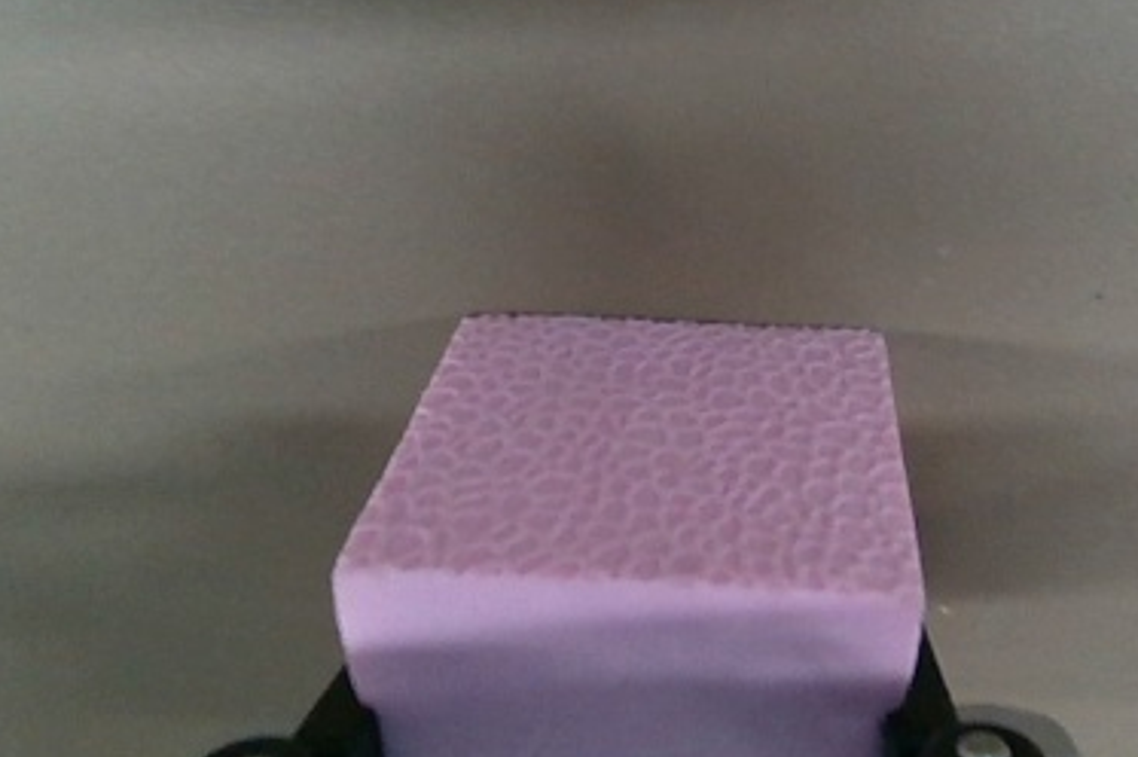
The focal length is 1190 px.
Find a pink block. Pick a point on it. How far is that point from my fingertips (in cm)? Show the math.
Where the fingertips would meet: pixel (652, 636), depth ≈ 16.4 cm
Pink block: pixel (633, 560), depth ≈ 12.2 cm
Ahead = object depth − fingertip depth = 12.2 − 16.4 = -4.2 cm
Right of the fingertips ≈ 0.1 cm
Down from the fingertips ≈ -2.3 cm
Distance = √(ahead² + right² + down²) = √((-4.2)² + 0.1² + (-2.3)²) = 4.8 cm
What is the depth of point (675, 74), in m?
0.156
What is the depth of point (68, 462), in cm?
18.1
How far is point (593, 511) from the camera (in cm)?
12.8
